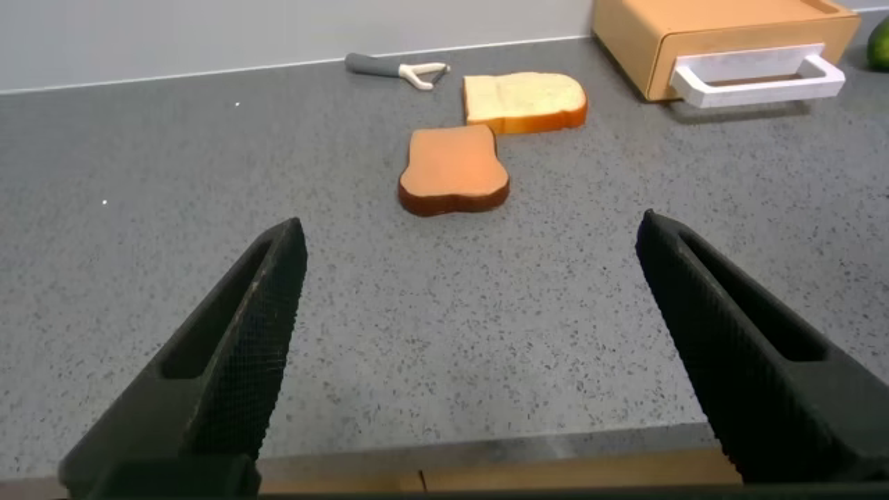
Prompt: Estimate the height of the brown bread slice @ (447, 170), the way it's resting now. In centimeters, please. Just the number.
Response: 2.3

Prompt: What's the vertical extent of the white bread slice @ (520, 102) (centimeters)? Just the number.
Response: 2.0

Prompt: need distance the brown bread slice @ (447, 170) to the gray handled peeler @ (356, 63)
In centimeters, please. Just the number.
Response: 29.9

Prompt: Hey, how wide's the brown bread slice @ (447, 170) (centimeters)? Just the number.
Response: 8.9

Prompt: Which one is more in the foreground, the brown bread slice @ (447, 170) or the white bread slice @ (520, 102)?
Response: brown bread slice

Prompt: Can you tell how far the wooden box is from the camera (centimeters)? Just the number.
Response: 47.1

